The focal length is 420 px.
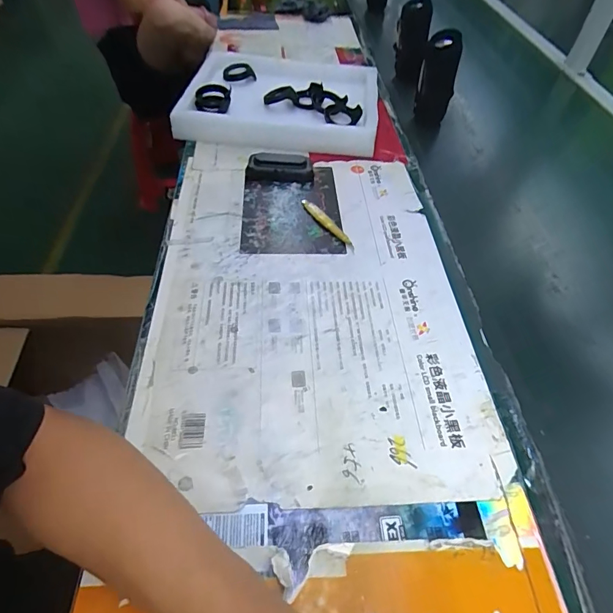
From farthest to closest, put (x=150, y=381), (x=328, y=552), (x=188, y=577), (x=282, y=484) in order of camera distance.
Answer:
(x=150, y=381) > (x=282, y=484) > (x=328, y=552) > (x=188, y=577)

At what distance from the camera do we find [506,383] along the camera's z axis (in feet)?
1.466

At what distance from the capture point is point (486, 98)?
3.374 feet

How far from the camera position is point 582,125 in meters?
1.171

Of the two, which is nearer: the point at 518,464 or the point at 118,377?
the point at 518,464

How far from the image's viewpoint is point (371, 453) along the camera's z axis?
0.395m

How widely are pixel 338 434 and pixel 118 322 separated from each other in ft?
2.652

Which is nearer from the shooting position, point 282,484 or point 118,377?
point 282,484

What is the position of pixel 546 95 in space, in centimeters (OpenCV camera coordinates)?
(66.7, -58.5, 115.9)

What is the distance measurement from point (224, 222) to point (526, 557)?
1.686 feet

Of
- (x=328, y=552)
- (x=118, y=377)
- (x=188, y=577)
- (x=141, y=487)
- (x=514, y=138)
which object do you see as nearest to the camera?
(x=188, y=577)

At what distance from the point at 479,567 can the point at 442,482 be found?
6.8 centimetres

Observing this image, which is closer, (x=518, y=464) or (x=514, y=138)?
(x=518, y=464)

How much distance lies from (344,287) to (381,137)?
14.16 inches

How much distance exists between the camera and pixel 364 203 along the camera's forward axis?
0.649m

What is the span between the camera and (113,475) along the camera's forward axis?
0.307 m

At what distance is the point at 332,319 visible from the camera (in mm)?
498

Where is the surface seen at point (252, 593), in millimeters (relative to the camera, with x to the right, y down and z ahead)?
(-33, 175, 255)

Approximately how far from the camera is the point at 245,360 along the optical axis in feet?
1.493

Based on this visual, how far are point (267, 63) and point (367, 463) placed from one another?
851 millimetres

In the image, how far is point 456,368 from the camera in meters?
0.460

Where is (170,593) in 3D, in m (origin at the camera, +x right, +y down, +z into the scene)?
(-0.081, 0.170, 0.248)

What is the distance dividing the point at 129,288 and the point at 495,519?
3.238 ft
